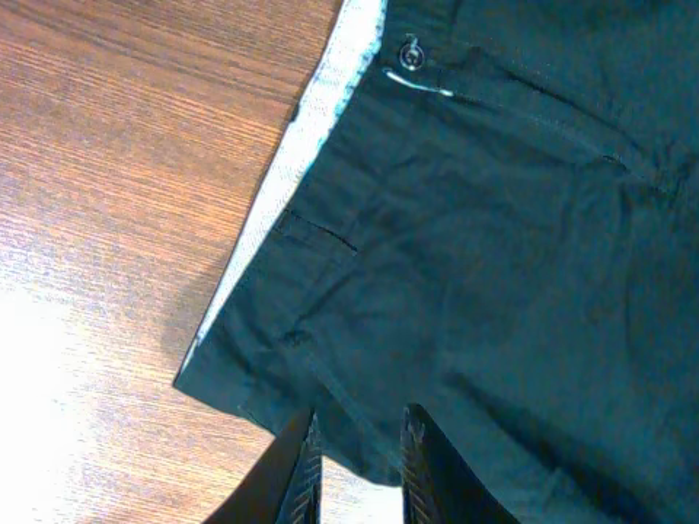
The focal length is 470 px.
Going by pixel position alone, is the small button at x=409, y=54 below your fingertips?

No.

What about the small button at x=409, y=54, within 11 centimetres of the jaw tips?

No.

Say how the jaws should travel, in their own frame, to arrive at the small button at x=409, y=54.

Right 2.7 centimetres, then up 6.0 centimetres, then forward 24.2 centimetres.

